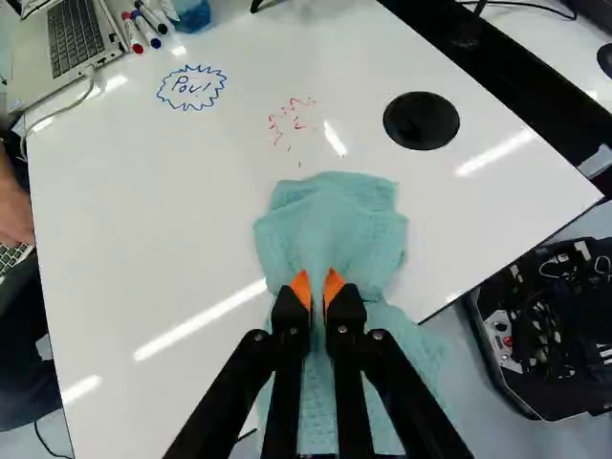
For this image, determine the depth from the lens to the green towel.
0.217 metres
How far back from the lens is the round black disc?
0.279 metres
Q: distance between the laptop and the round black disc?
0.633 metres
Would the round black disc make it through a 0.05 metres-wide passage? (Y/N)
N
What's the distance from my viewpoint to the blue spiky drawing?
0.339 metres
